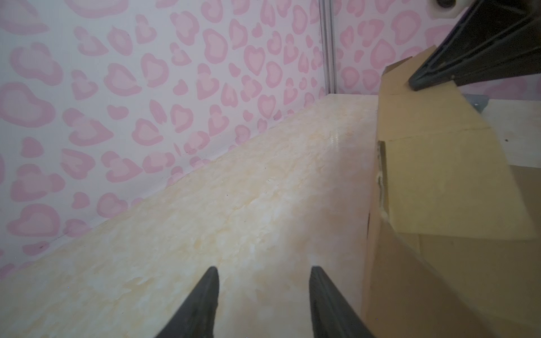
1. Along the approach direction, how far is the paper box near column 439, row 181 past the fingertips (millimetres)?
22
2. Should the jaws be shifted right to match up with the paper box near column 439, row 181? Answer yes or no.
yes
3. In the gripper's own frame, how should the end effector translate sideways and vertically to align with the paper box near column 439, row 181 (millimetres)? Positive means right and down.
(91, -39)
